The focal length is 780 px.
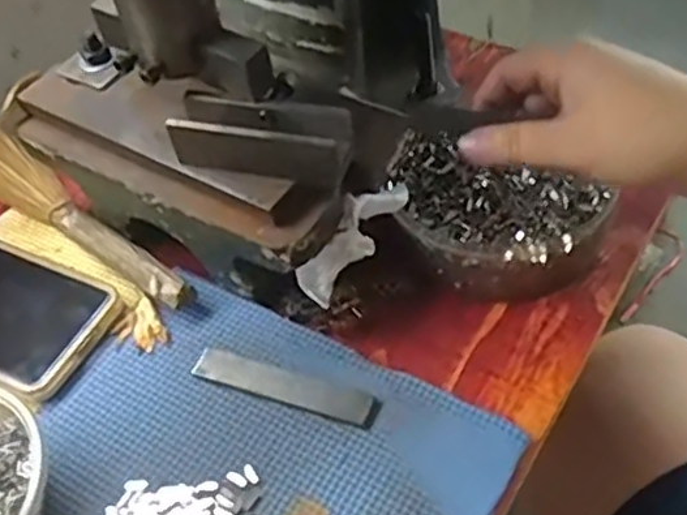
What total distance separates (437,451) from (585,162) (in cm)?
15.4

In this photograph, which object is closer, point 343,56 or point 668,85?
point 668,85

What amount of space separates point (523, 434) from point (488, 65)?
30.9cm

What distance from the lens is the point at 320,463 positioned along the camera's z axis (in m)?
0.385

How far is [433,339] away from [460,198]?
0.083 m

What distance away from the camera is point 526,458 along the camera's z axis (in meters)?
0.381

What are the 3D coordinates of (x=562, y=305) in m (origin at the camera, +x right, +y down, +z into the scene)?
(0.124, 0.027, 0.439)

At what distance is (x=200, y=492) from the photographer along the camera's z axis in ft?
1.239

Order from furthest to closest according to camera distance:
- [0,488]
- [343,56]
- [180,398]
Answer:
[343,56]
[180,398]
[0,488]

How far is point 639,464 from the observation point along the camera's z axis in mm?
509

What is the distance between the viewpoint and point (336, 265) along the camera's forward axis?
433 millimetres

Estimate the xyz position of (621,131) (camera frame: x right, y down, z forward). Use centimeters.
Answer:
(12.1, -5.5, 34.0)

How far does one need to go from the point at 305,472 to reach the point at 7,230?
28.0 centimetres

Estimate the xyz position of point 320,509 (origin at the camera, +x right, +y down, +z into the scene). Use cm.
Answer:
(-1.1, 11.9, 37.0)

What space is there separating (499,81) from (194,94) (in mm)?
159

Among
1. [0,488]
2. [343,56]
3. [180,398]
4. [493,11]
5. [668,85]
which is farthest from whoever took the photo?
[493,11]

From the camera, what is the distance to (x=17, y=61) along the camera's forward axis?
0.677 metres

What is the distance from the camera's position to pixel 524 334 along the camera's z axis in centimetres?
43.2

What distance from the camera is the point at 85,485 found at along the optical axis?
1.269 ft

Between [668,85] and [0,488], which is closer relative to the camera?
[668,85]

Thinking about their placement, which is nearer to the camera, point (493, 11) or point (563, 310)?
point (563, 310)

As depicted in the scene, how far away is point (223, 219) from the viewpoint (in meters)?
0.409

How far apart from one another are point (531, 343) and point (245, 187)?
17.6 centimetres
